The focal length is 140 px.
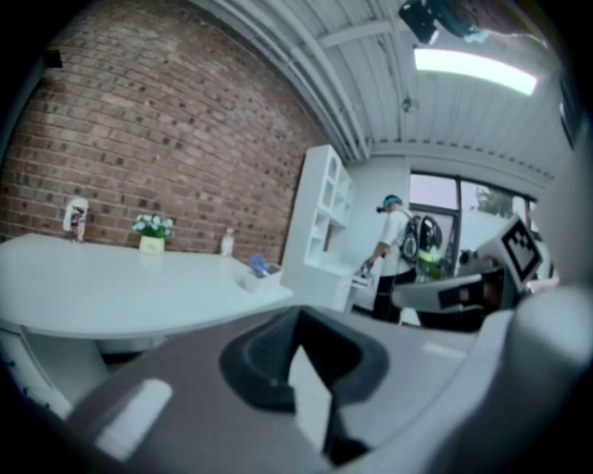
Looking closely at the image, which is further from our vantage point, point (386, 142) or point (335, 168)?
point (386, 142)

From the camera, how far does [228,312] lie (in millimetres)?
317

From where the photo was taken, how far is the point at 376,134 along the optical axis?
1850 mm

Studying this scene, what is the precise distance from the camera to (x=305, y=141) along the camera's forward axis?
1.35 meters

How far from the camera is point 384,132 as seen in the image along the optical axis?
1.75 metres

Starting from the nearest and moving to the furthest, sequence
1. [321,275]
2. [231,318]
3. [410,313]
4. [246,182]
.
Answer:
[231,318], [246,182], [321,275], [410,313]

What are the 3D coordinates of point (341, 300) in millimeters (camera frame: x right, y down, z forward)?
(389, 560, 1143)

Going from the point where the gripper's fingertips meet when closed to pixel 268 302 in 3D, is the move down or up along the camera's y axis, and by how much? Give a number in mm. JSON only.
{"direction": "down", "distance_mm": 162}

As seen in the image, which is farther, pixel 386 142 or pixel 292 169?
pixel 386 142

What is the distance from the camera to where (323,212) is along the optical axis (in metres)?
1.29

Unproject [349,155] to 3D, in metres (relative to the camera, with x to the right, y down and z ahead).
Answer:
(0.873, -1.376, 2.056)

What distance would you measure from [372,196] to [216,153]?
216.6 cm

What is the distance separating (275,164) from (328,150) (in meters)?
0.52

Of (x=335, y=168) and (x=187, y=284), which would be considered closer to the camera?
(x=187, y=284)

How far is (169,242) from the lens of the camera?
0.61m

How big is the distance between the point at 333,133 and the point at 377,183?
105.7 cm

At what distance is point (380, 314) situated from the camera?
1069 millimetres

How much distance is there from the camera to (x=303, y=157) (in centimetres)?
138.0

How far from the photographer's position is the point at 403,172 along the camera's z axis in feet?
6.04

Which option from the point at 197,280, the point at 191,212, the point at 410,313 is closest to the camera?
the point at 197,280

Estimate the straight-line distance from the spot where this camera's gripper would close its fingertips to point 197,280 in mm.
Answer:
499

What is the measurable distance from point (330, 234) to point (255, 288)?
1.74m

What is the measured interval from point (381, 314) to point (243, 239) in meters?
1.35

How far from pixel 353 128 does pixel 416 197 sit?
1576 millimetres

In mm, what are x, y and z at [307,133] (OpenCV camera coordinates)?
(108, -1152, 1342)

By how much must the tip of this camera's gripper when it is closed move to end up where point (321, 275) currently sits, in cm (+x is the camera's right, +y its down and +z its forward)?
(17.9, 25.0, 96.5)

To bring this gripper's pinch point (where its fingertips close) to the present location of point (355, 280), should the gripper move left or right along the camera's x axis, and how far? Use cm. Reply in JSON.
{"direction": "right", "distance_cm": 56.6}
